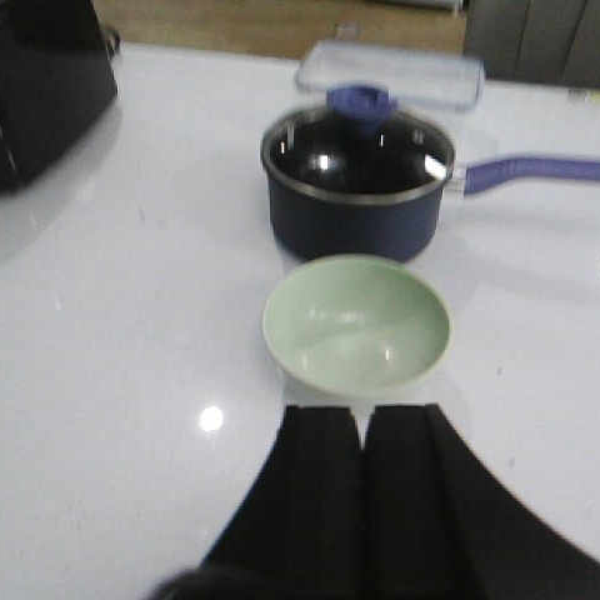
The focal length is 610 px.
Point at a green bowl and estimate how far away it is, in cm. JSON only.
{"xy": [356, 328], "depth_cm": 50.5}
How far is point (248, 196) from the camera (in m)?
0.629
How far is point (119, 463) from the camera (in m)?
0.408
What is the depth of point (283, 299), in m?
0.463
